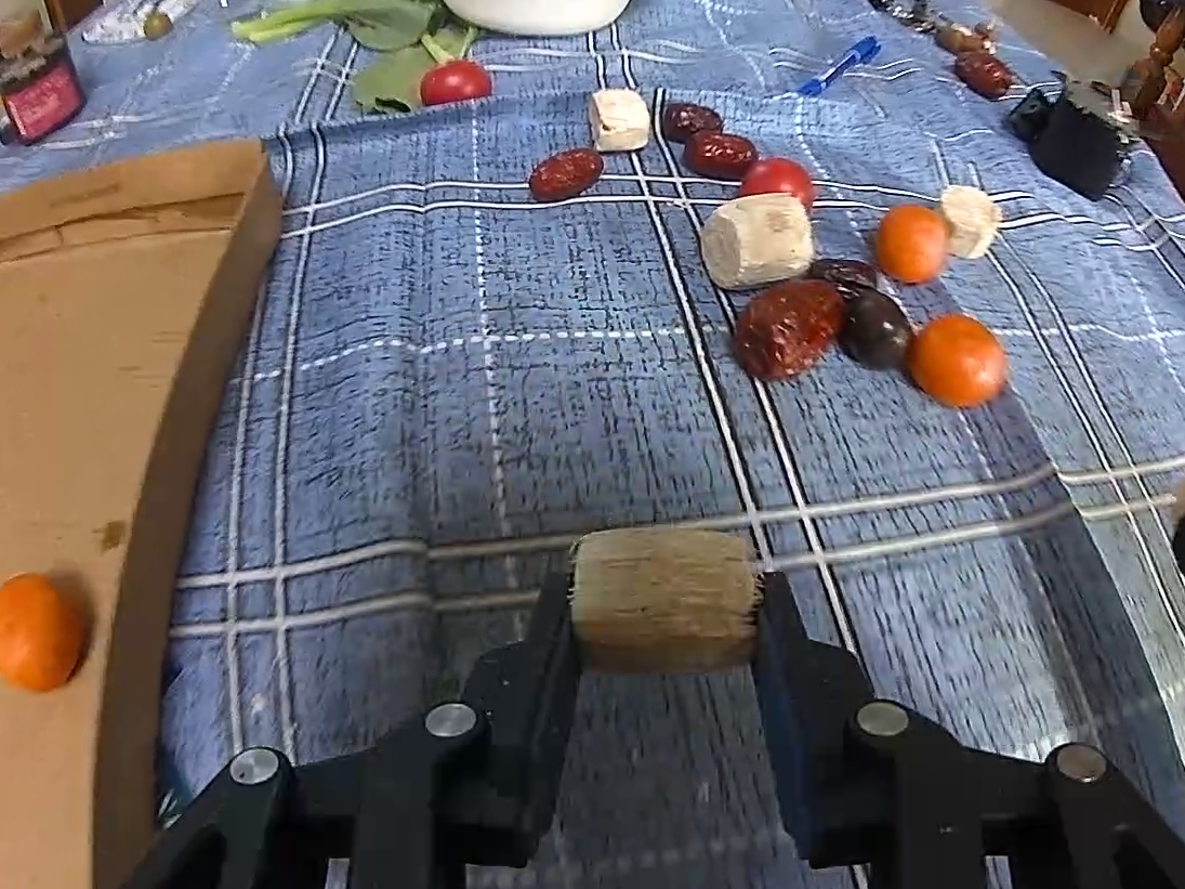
[request] Does a 2.9 in opening suffice to grasp the pale cylindrical chunk across its width?
[reply] Yep
[request] how far away is the open cardboard box seen at (129, 197) from the pale cylindrical chunk seen at (665, 600)
Use inches.
[reply] 10.6 in
[request] Out of the pale cylindrical chunk and the counter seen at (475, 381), which is closer in?
[reply] The pale cylindrical chunk
